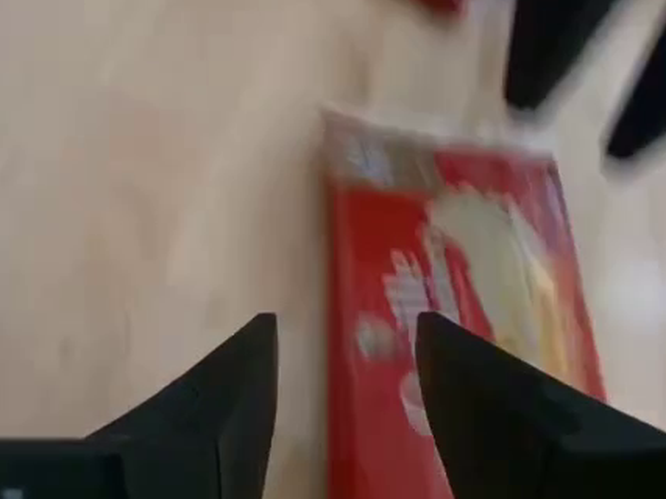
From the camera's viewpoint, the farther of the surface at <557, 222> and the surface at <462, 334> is the surface at <557, 222>.
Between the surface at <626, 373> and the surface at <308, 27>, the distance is 184 mm.
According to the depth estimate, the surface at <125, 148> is 154 mm from the camera.
